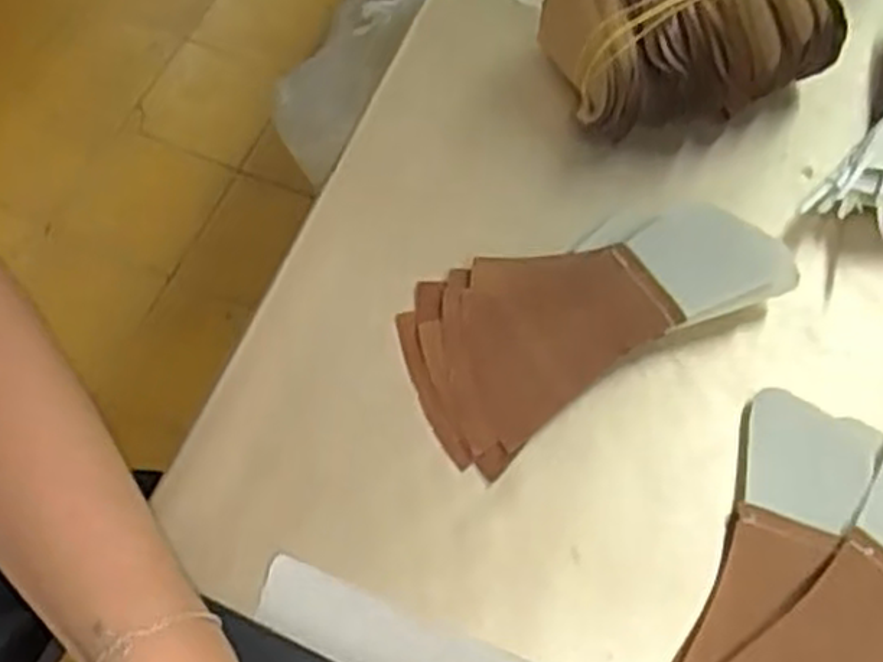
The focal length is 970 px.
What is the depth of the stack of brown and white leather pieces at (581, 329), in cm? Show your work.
Opposite edges: (446, 455), (780, 241)
True span: about 18.9 cm
Span in pixels = sqrt((780 - 446)^2 + (455 - 241)^2) = 397 px
Depth = focal length * true span / span in pixels = 970 * 18.9 / 397 = 46.2 cm
